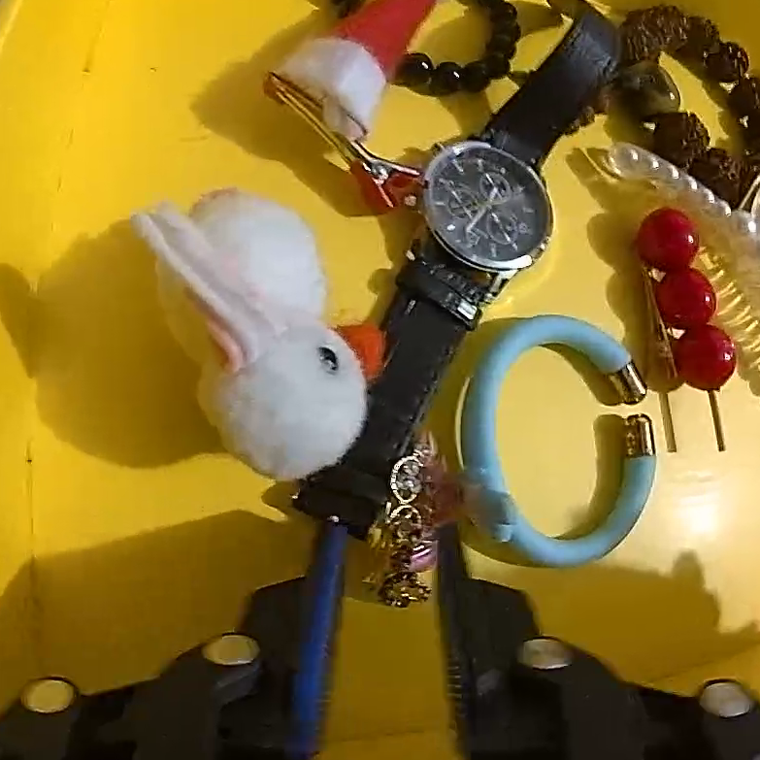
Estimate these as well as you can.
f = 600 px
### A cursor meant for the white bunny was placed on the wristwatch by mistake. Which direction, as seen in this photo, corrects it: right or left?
Left.

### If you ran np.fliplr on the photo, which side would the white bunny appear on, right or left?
Right.

